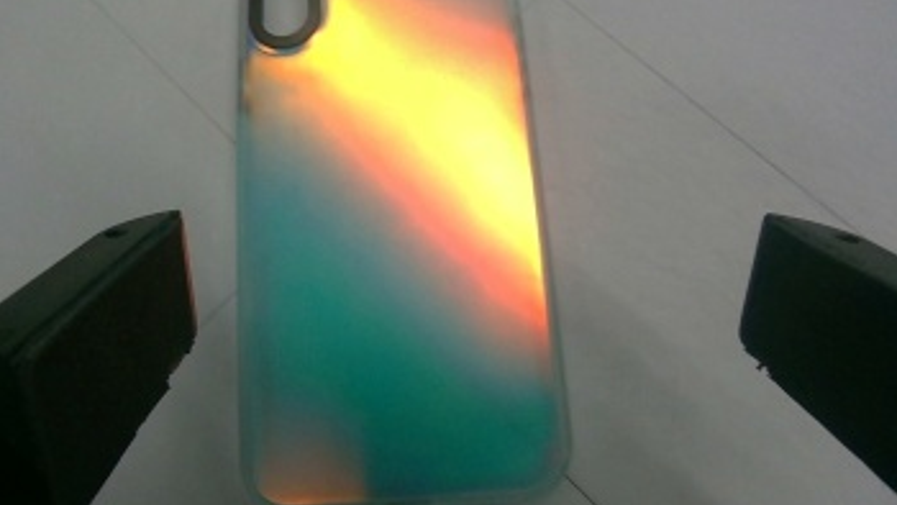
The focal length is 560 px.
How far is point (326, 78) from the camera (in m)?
0.153
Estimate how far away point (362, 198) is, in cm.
14.6
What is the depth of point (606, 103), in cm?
14.9
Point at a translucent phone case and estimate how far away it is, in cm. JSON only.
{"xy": [401, 406], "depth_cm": 13.5}
